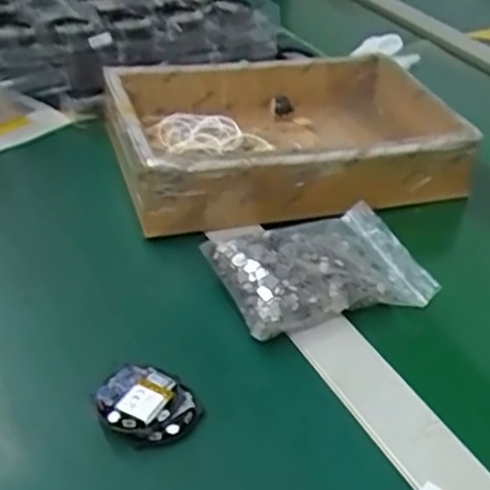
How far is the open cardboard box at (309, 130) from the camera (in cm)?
59.5
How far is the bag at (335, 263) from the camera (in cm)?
46.4
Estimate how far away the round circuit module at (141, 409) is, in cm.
37.3
